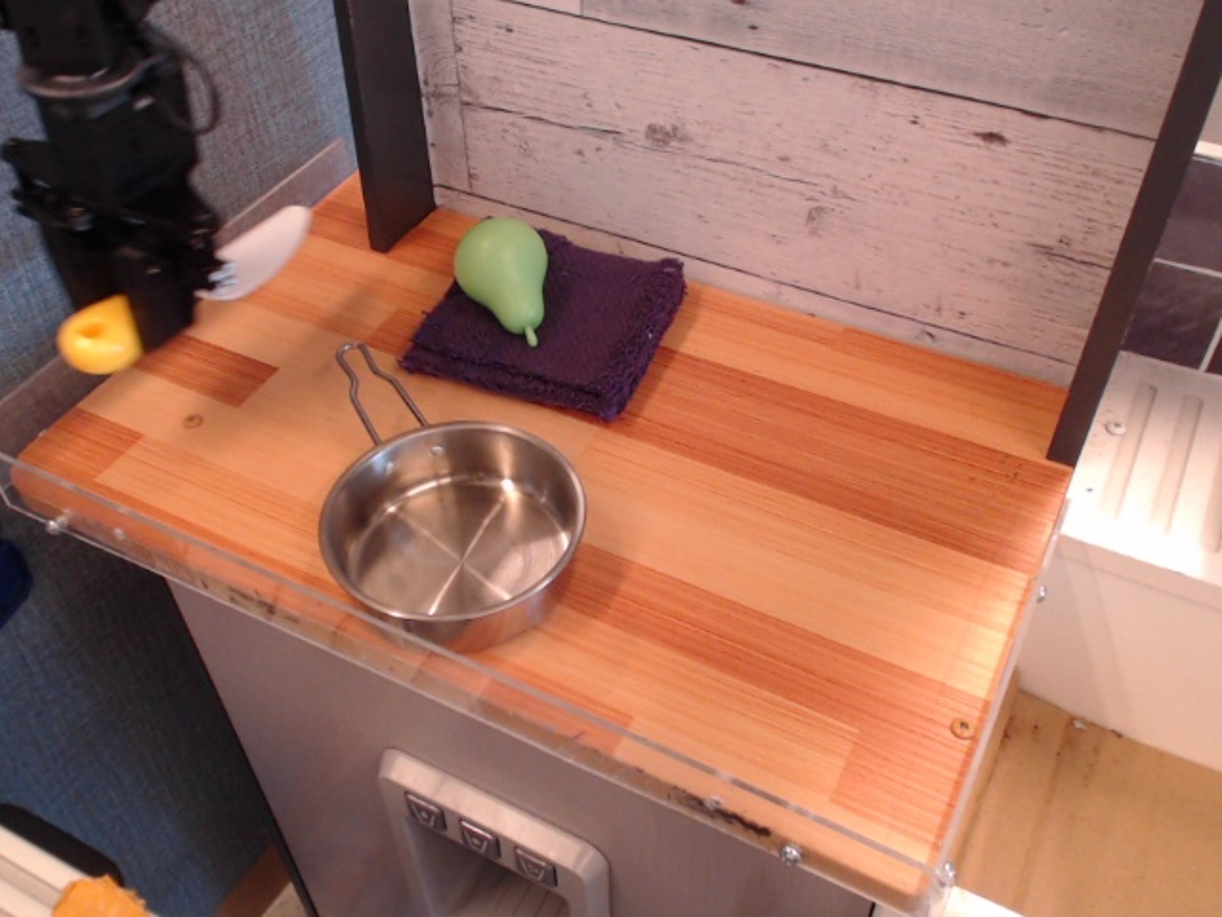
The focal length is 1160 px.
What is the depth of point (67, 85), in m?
0.388
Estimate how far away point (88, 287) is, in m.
0.461
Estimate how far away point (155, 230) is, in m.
0.428
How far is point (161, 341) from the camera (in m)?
0.455
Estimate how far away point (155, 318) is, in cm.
44.5
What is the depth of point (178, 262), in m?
0.432
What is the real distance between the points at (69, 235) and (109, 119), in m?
0.060
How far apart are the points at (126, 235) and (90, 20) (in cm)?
8.3
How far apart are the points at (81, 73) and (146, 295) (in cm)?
8.2
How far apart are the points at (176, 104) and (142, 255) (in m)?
0.058
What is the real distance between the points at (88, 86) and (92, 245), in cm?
8.3
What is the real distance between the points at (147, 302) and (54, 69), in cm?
8.8
